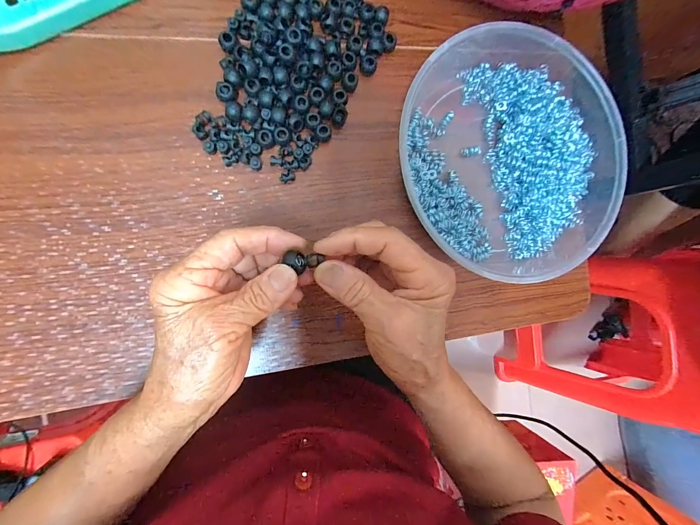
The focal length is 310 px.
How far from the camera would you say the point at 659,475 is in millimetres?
1052

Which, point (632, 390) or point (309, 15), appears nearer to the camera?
point (309, 15)

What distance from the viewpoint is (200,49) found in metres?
0.260

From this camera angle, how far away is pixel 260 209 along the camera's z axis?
268 millimetres

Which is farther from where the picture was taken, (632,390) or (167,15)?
(632,390)

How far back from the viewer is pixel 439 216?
0.902 ft

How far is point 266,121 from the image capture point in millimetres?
260

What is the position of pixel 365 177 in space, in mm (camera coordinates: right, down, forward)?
(15, -79, 285)

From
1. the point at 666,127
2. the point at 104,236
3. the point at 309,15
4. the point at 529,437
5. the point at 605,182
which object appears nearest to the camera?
the point at 104,236

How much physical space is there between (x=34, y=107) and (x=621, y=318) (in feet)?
4.690

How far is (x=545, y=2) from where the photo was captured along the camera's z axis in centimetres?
26.7

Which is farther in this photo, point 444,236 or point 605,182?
point 605,182

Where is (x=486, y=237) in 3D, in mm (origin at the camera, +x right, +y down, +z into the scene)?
(133, -25, 300)

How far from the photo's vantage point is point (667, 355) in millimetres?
574

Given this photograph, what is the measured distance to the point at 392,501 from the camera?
0.776 ft

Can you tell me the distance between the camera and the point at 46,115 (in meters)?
0.236

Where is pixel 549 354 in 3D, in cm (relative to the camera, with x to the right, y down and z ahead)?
(83.7, 38.6, 128.5)

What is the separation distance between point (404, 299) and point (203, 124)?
215mm

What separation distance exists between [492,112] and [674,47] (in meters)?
0.298

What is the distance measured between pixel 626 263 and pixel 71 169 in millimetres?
937

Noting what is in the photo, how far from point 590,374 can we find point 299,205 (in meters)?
1.281

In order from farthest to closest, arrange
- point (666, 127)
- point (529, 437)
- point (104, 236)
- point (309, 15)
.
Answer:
1. point (529, 437)
2. point (666, 127)
3. point (309, 15)
4. point (104, 236)

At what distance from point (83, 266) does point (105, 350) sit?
68 mm
